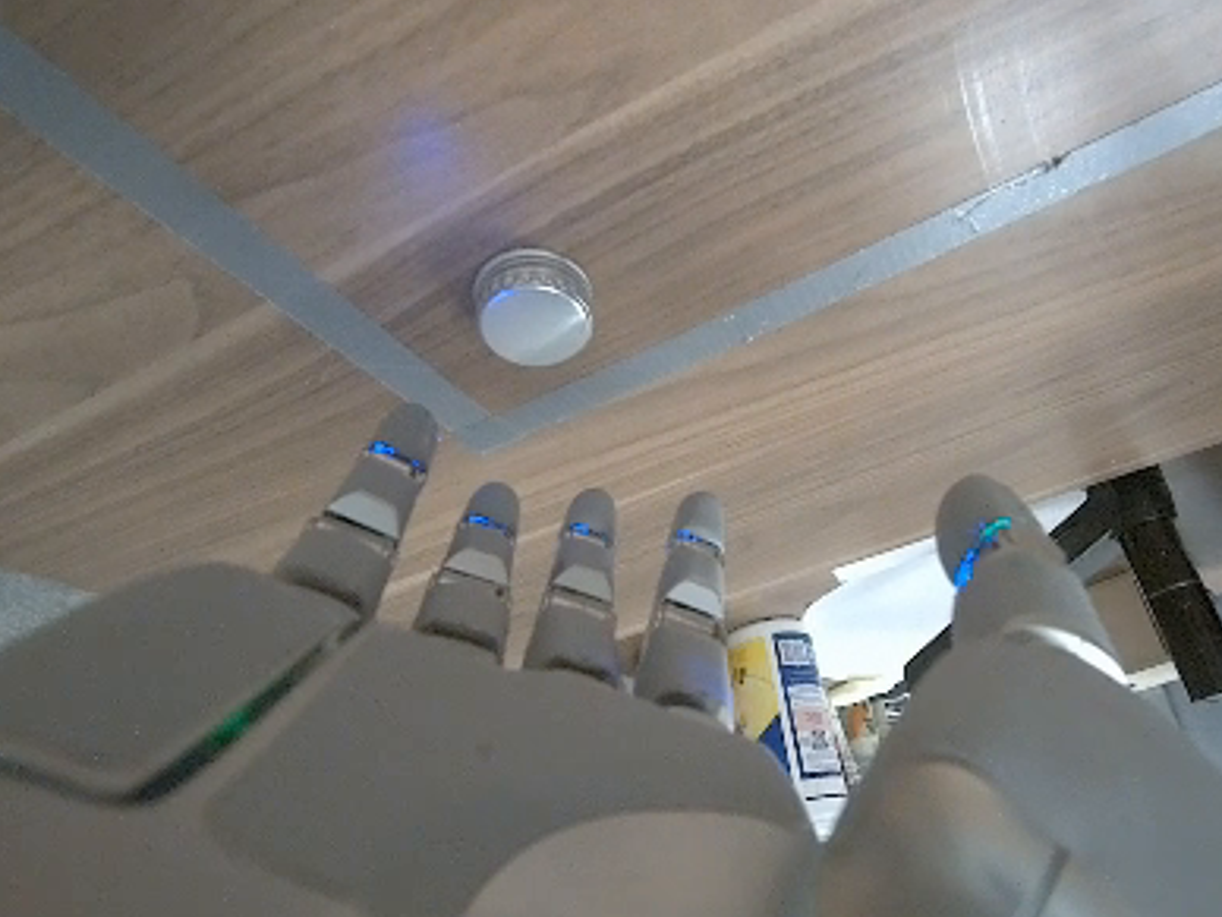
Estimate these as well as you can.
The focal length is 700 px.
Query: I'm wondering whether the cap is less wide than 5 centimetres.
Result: Yes
